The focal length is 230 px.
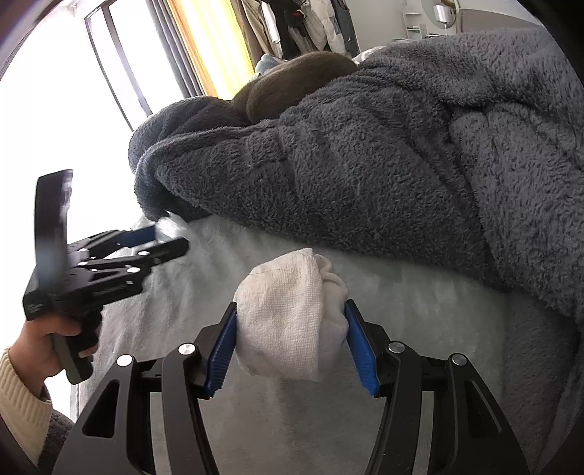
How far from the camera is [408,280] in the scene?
17.0 centimetres

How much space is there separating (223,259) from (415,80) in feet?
1.001

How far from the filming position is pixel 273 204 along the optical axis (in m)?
0.205

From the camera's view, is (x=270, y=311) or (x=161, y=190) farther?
(x=161, y=190)

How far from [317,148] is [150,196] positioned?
0.793ft

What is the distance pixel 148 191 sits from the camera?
26.5 centimetres

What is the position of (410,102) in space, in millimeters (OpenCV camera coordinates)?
(130, -157, 183)

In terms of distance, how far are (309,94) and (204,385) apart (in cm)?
34.9

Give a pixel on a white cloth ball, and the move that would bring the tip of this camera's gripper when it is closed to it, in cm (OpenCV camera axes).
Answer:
(292, 322), offset (-0.1, -0.3, -3.5)

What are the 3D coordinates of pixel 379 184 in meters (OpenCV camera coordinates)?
(0.068, -0.048, 0.159)

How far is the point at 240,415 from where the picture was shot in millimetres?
121

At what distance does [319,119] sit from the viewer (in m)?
0.214

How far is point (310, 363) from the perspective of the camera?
0.086 m

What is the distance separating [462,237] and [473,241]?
11 mm

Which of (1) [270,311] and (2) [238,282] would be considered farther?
(2) [238,282]

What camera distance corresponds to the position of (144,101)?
1.486 meters

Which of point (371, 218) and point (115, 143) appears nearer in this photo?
point (371, 218)

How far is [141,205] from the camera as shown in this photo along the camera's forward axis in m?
0.284
